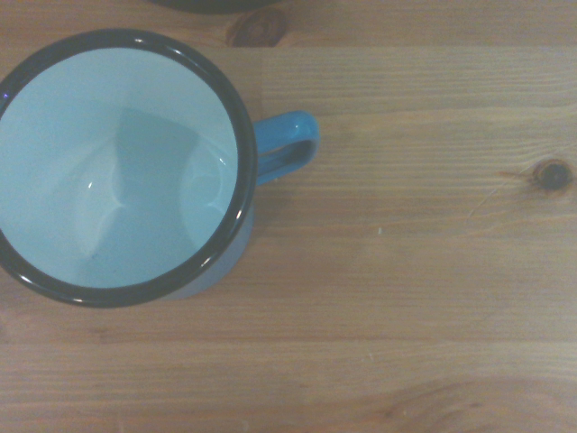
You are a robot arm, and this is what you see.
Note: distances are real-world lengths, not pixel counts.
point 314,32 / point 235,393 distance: 17.1 cm.
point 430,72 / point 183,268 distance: 16.2 cm.
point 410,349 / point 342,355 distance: 3.0 cm.
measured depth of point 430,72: 25.9 cm.
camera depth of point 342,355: 23.6 cm.
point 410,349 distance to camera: 23.6 cm.
